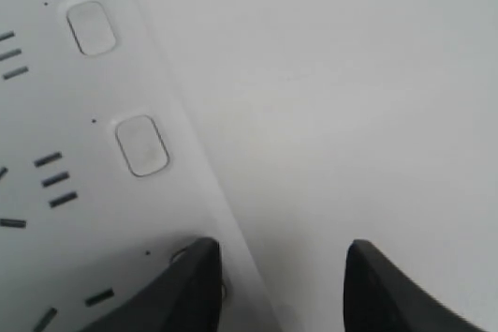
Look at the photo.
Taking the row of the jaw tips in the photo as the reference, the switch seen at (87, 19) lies above it.
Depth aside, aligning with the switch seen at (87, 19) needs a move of 5.9 centimeters to the left and 6.7 centimeters up.
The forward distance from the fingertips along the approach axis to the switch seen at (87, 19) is 4.8 centimeters.
